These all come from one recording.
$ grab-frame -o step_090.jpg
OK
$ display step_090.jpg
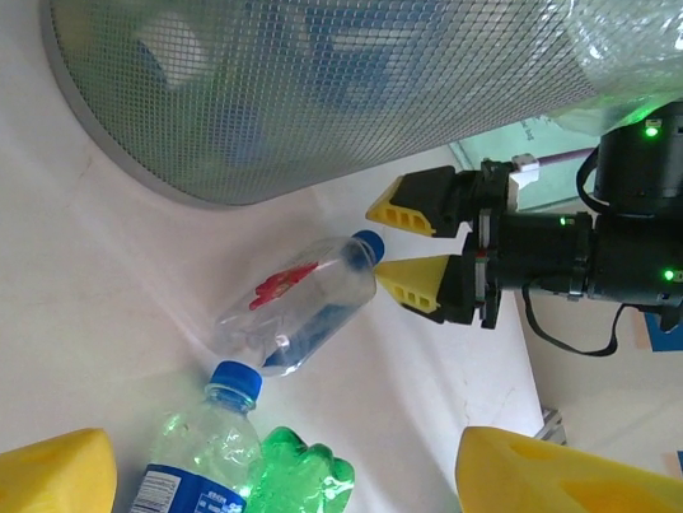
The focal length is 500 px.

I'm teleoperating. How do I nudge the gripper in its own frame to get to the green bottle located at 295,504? Estimate: 8 millimetres right, 164 millimetres down and 121 millimetres forward.
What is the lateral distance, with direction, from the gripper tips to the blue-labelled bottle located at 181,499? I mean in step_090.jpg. 48 millimetres left or so.
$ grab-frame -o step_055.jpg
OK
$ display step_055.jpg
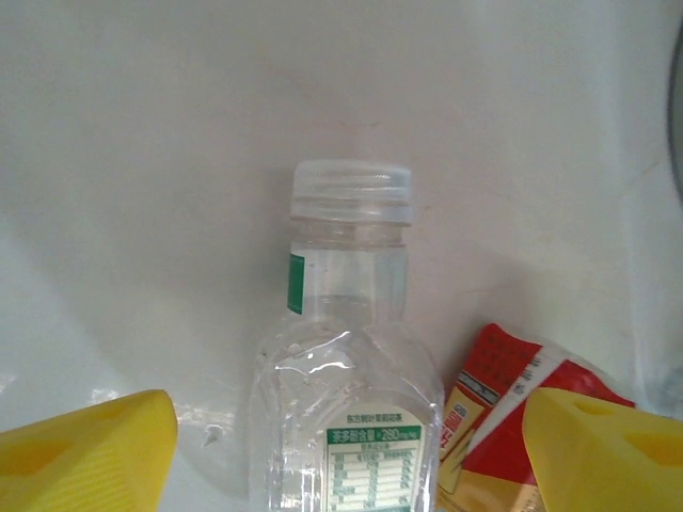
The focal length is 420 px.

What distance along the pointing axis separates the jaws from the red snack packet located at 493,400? 51 millimetres from the fingertips.
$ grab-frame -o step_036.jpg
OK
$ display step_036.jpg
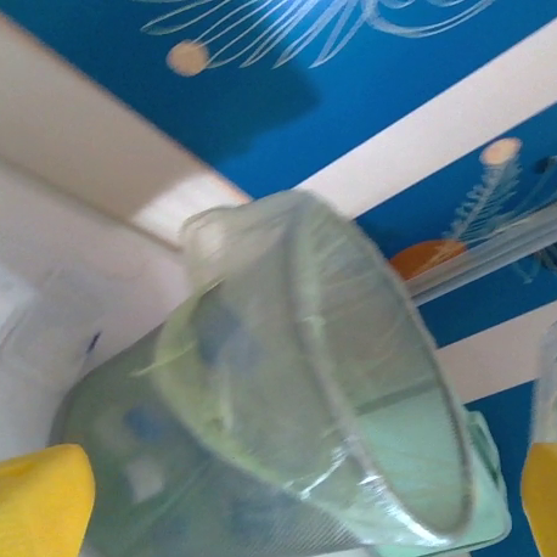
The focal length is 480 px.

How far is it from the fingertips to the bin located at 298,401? The gap is 167 millimetres.
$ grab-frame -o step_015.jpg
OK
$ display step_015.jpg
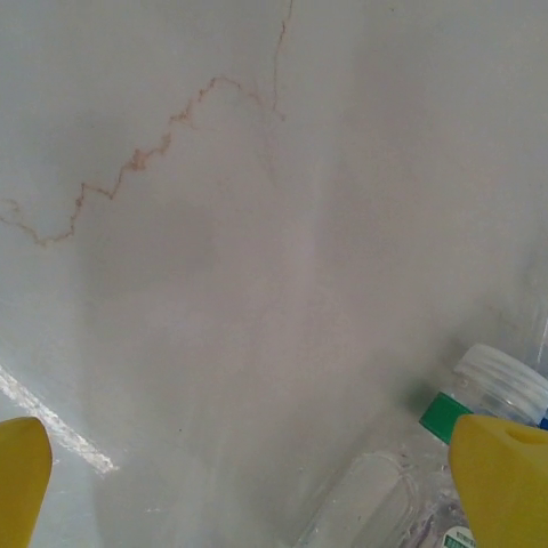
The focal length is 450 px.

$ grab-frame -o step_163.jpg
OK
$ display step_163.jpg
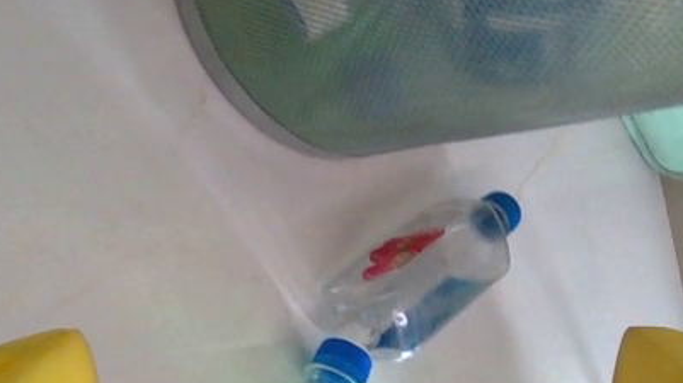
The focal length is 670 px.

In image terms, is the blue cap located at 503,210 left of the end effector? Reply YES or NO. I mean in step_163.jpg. NO
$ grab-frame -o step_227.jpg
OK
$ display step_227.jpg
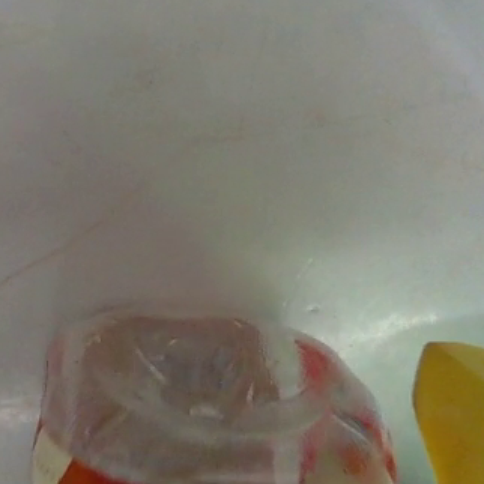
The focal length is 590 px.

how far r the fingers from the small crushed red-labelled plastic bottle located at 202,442 Approximately 13 millimetres.
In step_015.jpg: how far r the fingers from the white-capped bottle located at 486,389 Around 154 millimetres, I'd say.
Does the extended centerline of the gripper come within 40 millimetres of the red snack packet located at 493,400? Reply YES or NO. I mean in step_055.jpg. NO
